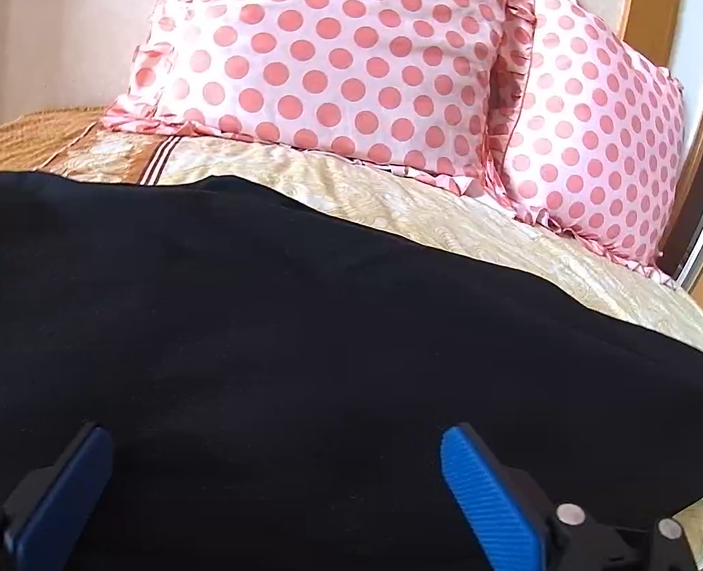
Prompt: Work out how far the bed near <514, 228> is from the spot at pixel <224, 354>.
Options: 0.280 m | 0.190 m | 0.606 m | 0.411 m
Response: 0.411 m

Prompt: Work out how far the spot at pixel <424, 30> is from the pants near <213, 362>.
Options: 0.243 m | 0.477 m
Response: 0.477 m

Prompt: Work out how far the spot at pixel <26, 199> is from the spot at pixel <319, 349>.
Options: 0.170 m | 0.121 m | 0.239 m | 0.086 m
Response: 0.170 m

